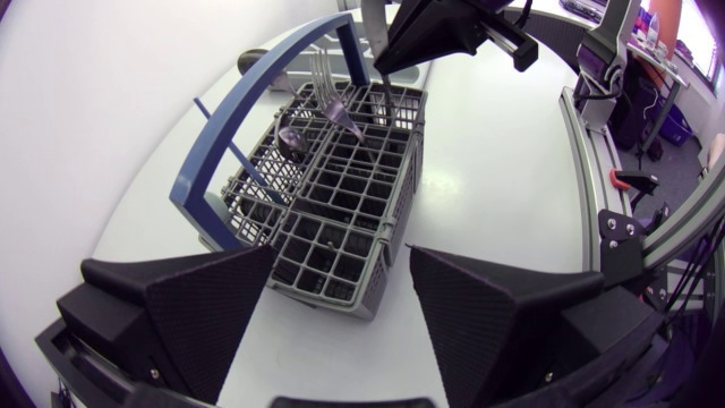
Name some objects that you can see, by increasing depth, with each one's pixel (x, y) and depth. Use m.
gray plastic cutlery basket: [335, 219]; 0.195 m
metal fork: [331, 104]; 0.198 m
metal spoon: [290, 143]; 0.198 m
metal spoon: [247, 59]; 0.232 m

